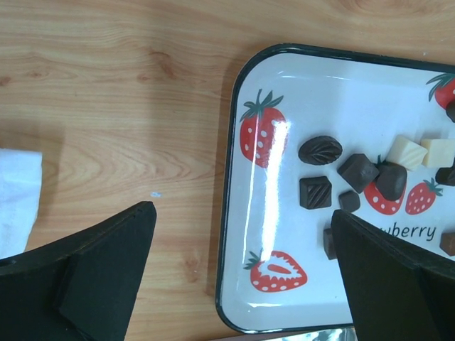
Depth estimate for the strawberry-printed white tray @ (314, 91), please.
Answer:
Depth: 0.256 meters.
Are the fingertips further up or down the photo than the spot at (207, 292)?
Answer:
In the photo, the fingertips appear further up.
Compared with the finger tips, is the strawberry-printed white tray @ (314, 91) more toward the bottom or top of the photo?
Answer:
The strawberry-printed white tray @ (314, 91) is closer to the top edge than the finger tips.
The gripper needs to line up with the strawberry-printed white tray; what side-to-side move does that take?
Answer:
Maybe 0.057 meters to the right.
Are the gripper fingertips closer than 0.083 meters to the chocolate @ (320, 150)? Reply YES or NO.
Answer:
NO
